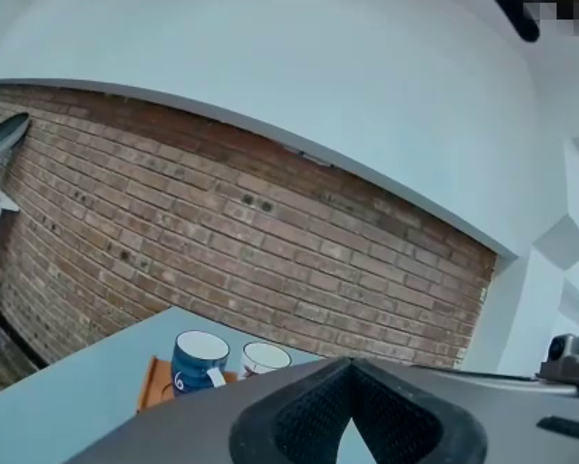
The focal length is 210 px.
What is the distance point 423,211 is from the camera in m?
0.73

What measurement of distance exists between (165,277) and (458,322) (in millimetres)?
1187

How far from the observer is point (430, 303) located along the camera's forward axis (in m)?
0.69

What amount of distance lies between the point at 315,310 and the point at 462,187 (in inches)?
27.81

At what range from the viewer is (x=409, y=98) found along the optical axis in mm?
646

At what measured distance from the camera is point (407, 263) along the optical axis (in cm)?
71.0

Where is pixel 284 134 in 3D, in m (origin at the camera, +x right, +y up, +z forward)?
(-0.024, 0.310, 0.666)

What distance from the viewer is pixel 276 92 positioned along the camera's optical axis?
650mm

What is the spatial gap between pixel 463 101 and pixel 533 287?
0.88 meters

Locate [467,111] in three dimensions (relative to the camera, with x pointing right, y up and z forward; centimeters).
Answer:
(71.1, 55.4, 64.1)

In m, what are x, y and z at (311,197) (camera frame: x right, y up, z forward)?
(0.074, 0.122, 0.746)

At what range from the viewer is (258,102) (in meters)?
0.65

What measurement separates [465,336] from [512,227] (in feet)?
1.79

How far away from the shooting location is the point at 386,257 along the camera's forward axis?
0.71m

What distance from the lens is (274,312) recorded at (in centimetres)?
69.9

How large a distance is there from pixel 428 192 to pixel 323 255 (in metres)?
0.42

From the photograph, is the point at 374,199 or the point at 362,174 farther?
the point at 374,199

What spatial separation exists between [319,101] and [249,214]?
43.9 cm

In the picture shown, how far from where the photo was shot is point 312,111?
64.0 centimetres

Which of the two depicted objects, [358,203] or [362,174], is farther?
[358,203]
